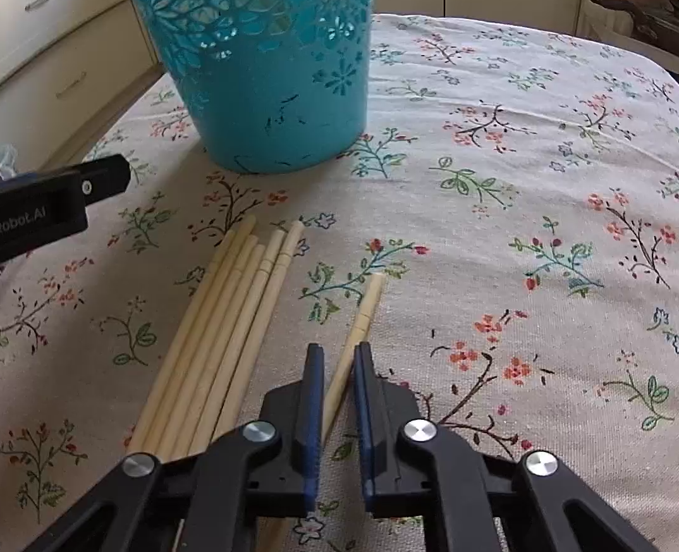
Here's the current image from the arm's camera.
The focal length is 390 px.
Measured from the camera, pixel (153,355) is 138 mm away.
The camera sees pixel (119,364) at a depth of 136 mm.
The picture puts pixel (301,197) at a depth of 183 mm.
Pixel (446,343) lies at roughly 130 mm from the camera.
From the lens, pixel (479,331) is about 132 mm away.
In the comparison between pixel (162,371) and pixel (519,206), the closer to the camera is pixel (162,371).
